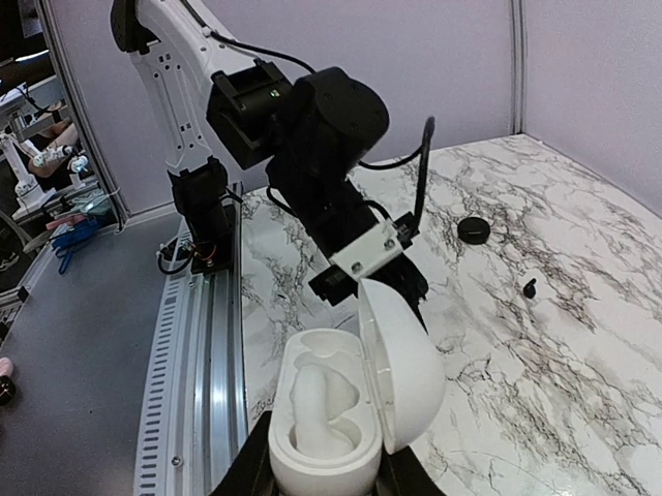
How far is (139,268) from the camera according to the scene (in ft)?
1.89

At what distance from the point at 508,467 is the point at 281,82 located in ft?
1.29

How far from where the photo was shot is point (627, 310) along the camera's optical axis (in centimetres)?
31.6

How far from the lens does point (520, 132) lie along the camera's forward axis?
832mm

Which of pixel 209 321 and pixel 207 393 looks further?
pixel 209 321

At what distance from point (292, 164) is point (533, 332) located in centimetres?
30.4

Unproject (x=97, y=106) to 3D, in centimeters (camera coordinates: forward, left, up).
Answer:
(61.3, 47.6, 29.4)

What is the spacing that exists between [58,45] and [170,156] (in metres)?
0.42

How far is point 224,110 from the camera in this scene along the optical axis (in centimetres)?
28.6

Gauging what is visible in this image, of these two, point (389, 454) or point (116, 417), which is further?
point (116, 417)

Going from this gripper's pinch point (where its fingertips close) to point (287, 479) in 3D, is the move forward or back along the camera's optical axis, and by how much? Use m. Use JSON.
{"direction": "back", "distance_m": 0.035}

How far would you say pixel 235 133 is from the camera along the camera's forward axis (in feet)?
0.94

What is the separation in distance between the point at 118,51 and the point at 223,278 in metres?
0.52

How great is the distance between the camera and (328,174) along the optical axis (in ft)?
0.83

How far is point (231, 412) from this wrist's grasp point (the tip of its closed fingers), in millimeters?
277

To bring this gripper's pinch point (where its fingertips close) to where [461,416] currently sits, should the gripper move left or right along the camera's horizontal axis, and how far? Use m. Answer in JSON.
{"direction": "right", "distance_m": 0.125}

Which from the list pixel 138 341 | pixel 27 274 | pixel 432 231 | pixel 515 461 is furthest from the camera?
pixel 27 274

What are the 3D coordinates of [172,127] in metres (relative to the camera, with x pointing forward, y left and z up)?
(0.445, 0.207, 0.163)

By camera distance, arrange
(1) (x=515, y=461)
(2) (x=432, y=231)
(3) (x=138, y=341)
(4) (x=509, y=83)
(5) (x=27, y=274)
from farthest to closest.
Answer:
(4) (x=509, y=83) → (5) (x=27, y=274) → (2) (x=432, y=231) → (3) (x=138, y=341) → (1) (x=515, y=461)

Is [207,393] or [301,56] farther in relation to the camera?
[301,56]

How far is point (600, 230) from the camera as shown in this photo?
0.44 meters

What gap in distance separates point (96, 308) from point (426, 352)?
59.3 cm

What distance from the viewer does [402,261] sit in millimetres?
221

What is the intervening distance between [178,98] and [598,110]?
2.527 ft

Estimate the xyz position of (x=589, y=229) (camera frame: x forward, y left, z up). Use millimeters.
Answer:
(445, -412, 24)

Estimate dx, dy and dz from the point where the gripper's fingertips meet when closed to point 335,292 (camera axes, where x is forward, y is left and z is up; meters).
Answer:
(0.185, -0.009, 0.015)

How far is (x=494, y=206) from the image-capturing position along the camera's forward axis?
0.54 metres
